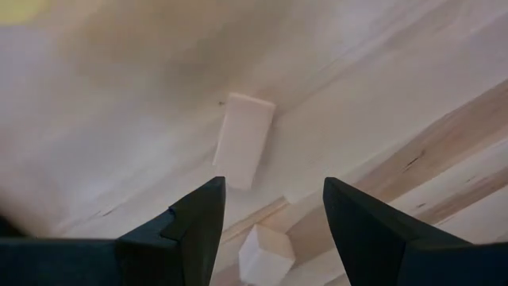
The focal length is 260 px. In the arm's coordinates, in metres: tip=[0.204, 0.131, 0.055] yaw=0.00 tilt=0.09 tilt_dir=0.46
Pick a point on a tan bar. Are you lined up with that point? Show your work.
Tan bar: at (244, 141)
Going straight down, the gripper lands at: (262, 142)
Error right in the picture: about -0.012 m
Error up in the picture: about 0.002 m
Picture right, in the arm's axes = (cos(yaw), sin(yaw)) = (cos(0.00), sin(0.00)) = (1.000, 0.000)
Picture up, in the arm's axes = (-sin(yaw), cos(yaw)) = (0.000, 1.000)
Move = error right * picture right + error up * picture up = -0.012 * (1.000, 0.000) + 0.002 * (0.000, 1.000) = (-0.012, 0.002) m
Goal = tip + move = (0.204, 0.131) + (-0.012, 0.002) = (0.192, 0.133) m
Length of the move = sqrt((-0.012)^2 + 0.002^2) = 0.012 m
Lined up (within 0.02 m)? 0.012 < 0.02, so yes
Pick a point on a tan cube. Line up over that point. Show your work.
Tan cube: at (266, 252)
Going straight down, the gripper lands at: (262, 142)
Error right in the picture: about 0.001 m
Error up in the picture: about -0.070 m
Picture right, in the arm's axes = (cos(yaw), sin(yaw)) = (cos(0.00), sin(0.00)) = (1.000, 0.000)
Picture up, in the arm's axes = (-sin(yaw), cos(yaw)) = (0.000, 1.000)
Move = error right * picture right + error up * picture up = 0.001 * (1.000, 0.000) + (-0.070) * (0.000, 1.000) = (0.001, -0.070) m
Goal = tip + move = (0.204, 0.131) + (0.001, -0.070) = (0.205, 0.061) m
Length of the move = sqrt(0.001^2 + (-0.070)^2) = 0.070 m
Lined up before the move (within 0.02 m)? 0.070 >= 0.02, so no
